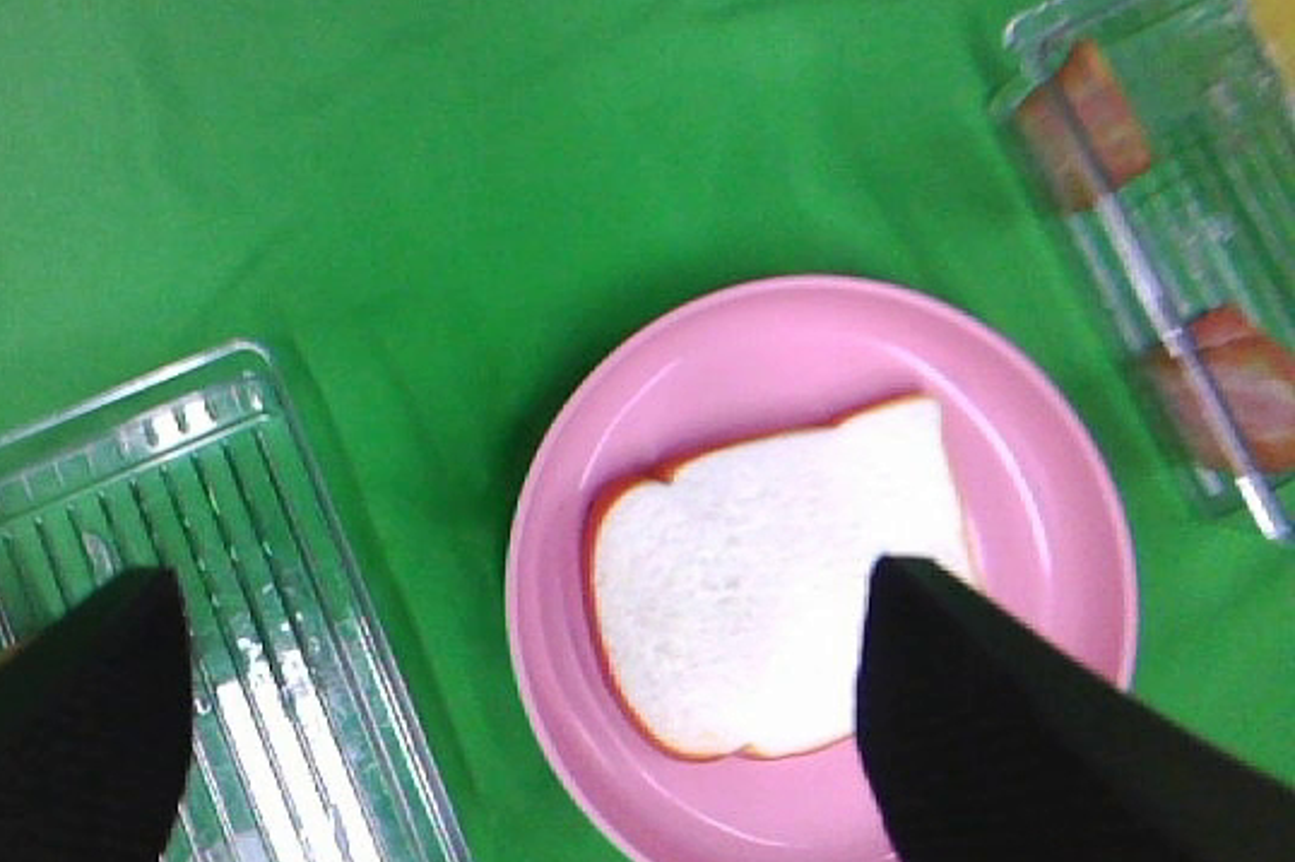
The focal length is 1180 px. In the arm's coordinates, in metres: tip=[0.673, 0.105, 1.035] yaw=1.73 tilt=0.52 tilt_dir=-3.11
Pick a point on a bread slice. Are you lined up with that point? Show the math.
Bread slice: at (730, 555)
Going straight down, the gripper lands at: (437, 551)
Offset right in the image: about 0.099 m
Offset up in the image: about 0.000 m
Image right, in the arm's axes = (cos(yaw), sin(yaw)) = (cos(1.73), sin(1.73)) = (-0.159, 0.987)
Image up, in the arm's axes = (-sin(yaw), cos(yaw)) = (-0.987, -0.159)
Move = offset right * image right + offset up * image up = 0.099 * (-0.159, 0.987) + 0.000 * (-0.987, -0.159) = (-0.016, 0.098) m
Target = tip + move = (0.673, 0.105) + (-0.016, 0.098) = (0.657, 0.203) m
Distance to move = sqrt((-0.016)^2 + 0.098^2) = 0.099 m
Lined up (within 0.02 m)? 0.099 >= 0.02, so no
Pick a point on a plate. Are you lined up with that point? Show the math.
Plate: at (778, 841)
Going straight down, the gripper lands at: (437, 551)
Offset right in the image: about 0.117 m
Offset up in the image: about -0.094 m
Image right, in the arm's axes = (cos(yaw), sin(yaw)) = (cos(1.73), sin(1.73)) = (-0.159, 0.987)
Image up, in the arm's axes = (-sin(yaw), cos(yaw)) = (-0.987, -0.159)
Move = offset right * image right + offset up * image up = 0.117 * (-0.159, 0.987) + (-0.094) * (-0.987, -0.159) = (0.074, 0.130) m
Target = tip + move = (0.673, 0.105) + (0.074, 0.130) = (0.747, 0.235) m
Distance to move = sqrt(0.074^2 + 0.130^2) = 0.150 m
Lined up (within 0.02 m)? 0.150 >= 0.02, so no
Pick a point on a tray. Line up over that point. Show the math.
Tray: at (1185, 167)
Going straight down, the gripper lands at: (437, 551)
Offset right in the image: about 0.285 m
Offset up in the image: about 0.149 m
Image right, in the arm's axes = (cos(yaw), sin(yaw)) = (cos(1.73), sin(1.73)) = (-0.159, 0.987)
Image up, in the arm's axes = (-sin(yaw), cos(yaw)) = (-0.987, -0.159)
Move = offset right * image right + offset up * image up = 0.285 * (-0.159, 0.987) + 0.149 * (-0.987, -0.159) = (-0.192, 0.258) m
Target = tip + move = (0.673, 0.105) + (-0.192, 0.258) = (0.481, 0.363) m
Distance to move = sqrt((-0.192)^2 + 0.258^2) = 0.322 m
Lined up already (within 0.02 m)? 0.322 >= 0.02, so no
